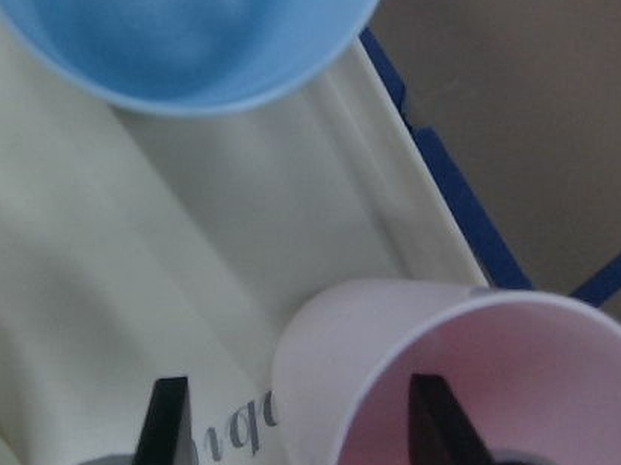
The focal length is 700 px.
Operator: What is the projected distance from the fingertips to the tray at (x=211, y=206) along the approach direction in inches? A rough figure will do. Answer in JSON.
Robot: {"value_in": 2}
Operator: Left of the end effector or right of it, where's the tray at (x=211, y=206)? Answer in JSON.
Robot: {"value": "left"}
